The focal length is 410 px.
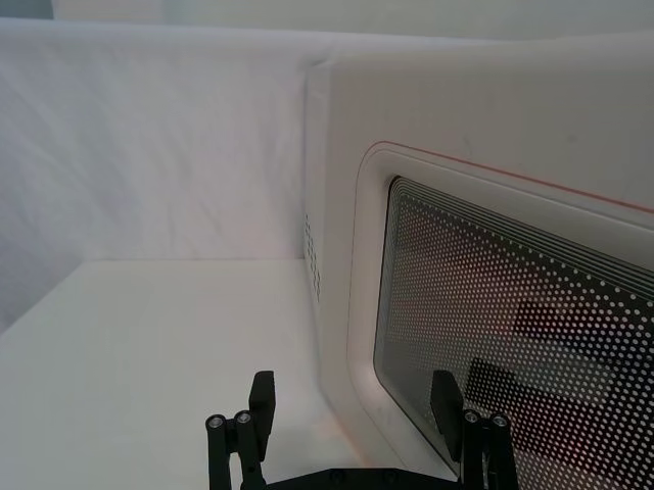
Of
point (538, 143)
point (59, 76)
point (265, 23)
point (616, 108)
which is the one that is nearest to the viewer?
point (616, 108)

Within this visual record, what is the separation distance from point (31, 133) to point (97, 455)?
39.3cm

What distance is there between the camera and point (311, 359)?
1.253 feet

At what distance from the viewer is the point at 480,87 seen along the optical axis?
134 millimetres

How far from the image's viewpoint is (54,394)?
0.324 m

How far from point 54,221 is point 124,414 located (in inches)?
13.00

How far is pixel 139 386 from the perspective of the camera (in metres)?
0.340

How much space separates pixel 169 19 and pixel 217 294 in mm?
375

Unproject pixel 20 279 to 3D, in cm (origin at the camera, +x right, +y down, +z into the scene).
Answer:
(-42.1, 4.7, 54.5)

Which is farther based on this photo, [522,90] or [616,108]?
[522,90]

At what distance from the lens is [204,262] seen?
0.552 meters

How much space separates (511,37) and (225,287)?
1.839ft

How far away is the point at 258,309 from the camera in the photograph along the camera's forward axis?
0.456 m

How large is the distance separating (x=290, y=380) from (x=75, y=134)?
39.2 cm

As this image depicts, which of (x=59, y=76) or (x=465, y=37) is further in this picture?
(x=465, y=37)

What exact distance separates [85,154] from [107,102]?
7.2 cm

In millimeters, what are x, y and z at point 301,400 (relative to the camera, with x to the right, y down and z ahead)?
(-24, 128, 333)

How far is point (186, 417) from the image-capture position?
12.39 inches

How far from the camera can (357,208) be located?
22.6 centimetres

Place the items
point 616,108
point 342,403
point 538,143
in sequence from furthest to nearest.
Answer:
point 342,403, point 538,143, point 616,108

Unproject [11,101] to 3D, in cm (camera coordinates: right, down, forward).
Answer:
(-36.6, -16.5, 46.1)

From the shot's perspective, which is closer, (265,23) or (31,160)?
(31,160)

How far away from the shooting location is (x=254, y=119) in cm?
50.0
